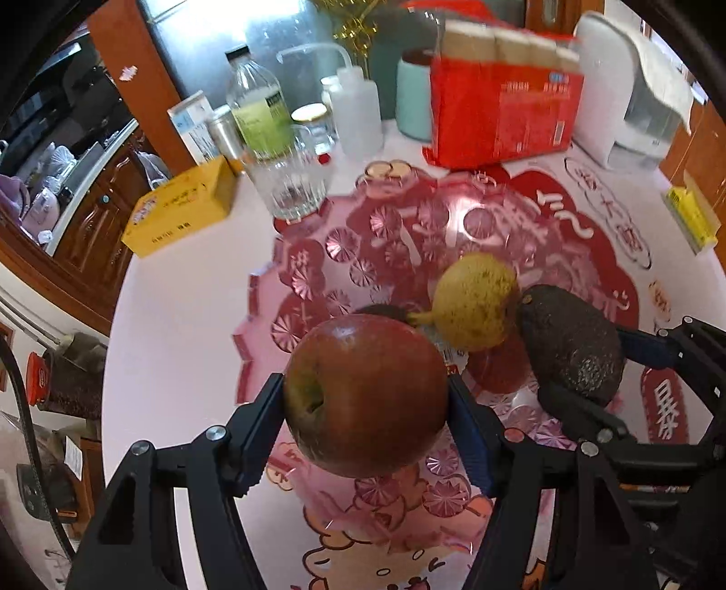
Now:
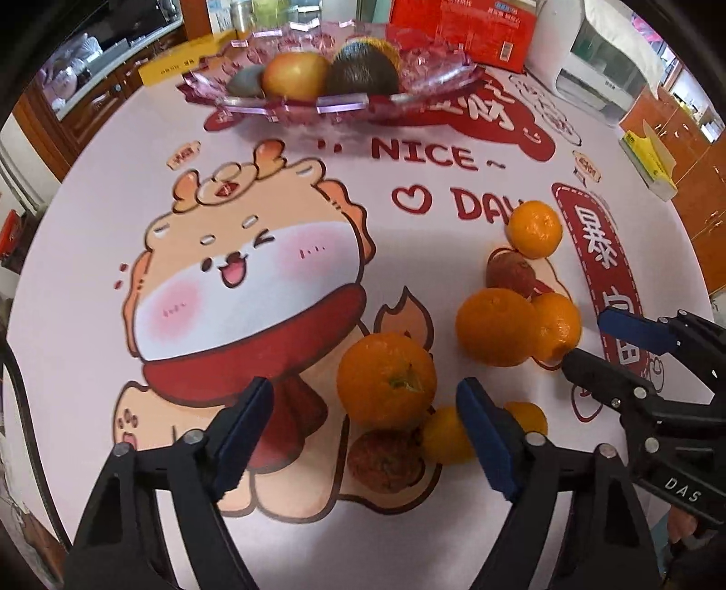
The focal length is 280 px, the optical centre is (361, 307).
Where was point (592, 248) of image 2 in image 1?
[662, 428]
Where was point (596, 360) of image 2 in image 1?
moved
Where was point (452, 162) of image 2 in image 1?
hidden
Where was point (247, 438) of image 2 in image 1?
on the gripper
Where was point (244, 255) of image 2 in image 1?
[423, 577]
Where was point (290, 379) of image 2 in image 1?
out of view
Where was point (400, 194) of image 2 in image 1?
hidden
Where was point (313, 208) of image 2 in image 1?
hidden
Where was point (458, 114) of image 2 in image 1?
hidden
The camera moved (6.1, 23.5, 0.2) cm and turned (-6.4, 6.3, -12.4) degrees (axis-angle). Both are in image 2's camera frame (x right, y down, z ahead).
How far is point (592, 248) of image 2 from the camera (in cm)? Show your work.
In image 1: (662, 428)
Lens distortion: too large to triangulate
Estimated depth ≈ 18.9 cm
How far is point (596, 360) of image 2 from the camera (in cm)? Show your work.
In image 1: it moved, so can't triangulate
Estimated depth ≈ 9.6 cm
